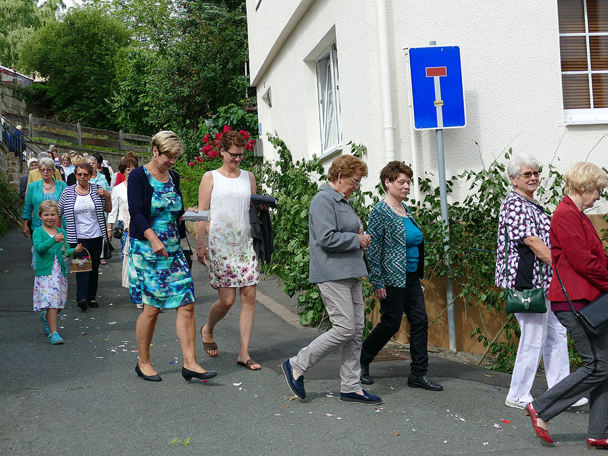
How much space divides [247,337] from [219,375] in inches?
16.4

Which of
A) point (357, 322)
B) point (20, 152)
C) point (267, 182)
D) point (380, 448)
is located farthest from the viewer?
point (20, 152)

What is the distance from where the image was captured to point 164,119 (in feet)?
84.5

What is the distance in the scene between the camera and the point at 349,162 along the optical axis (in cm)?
506

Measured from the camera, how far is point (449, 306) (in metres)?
6.99

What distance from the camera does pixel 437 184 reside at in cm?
714

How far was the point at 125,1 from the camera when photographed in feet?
151

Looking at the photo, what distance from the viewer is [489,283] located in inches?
267

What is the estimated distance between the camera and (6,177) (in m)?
21.5

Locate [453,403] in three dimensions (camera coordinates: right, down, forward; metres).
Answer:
(1.10, 1.29, 5.17)

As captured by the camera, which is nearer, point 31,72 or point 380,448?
point 380,448

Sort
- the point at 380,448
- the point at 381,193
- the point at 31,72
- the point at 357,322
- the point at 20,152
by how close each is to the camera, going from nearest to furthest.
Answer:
the point at 380,448 < the point at 357,322 < the point at 381,193 < the point at 20,152 < the point at 31,72

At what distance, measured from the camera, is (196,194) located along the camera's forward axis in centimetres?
1717

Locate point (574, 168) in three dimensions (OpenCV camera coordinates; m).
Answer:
(1.76, -0.38, 4.54)

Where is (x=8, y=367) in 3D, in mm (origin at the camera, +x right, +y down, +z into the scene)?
(-2550, 1203, 6027)

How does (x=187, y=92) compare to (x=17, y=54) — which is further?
(x=17, y=54)

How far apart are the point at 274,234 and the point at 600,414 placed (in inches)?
220

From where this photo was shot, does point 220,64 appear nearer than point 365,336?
No

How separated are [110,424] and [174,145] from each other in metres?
2.14

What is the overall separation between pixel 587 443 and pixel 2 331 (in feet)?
19.4

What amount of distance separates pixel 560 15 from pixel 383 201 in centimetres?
368

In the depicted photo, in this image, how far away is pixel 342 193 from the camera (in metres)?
5.10

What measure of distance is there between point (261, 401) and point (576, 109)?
4867 mm
